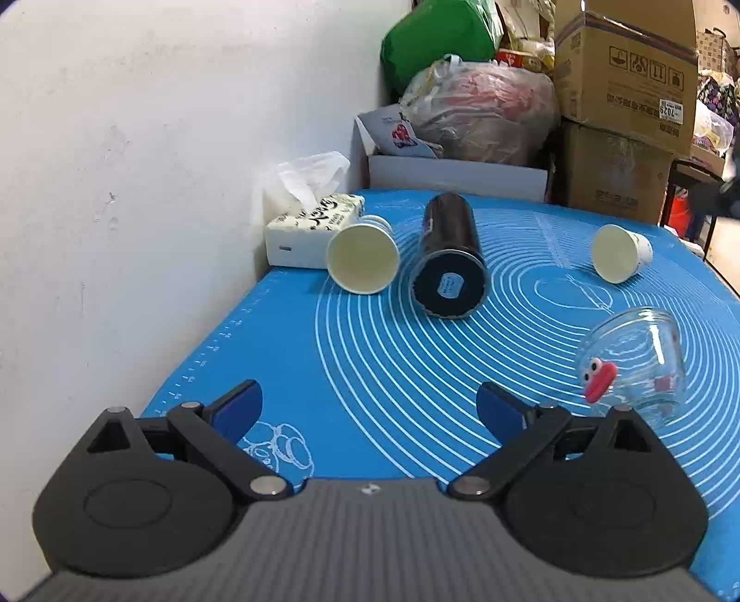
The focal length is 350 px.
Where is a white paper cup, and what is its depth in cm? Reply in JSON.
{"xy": [363, 260], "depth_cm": 32.9}
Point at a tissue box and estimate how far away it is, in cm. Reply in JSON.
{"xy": [296, 237], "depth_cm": 37.1}
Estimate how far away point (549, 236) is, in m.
0.463
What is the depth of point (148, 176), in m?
0.221
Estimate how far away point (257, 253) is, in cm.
39.3
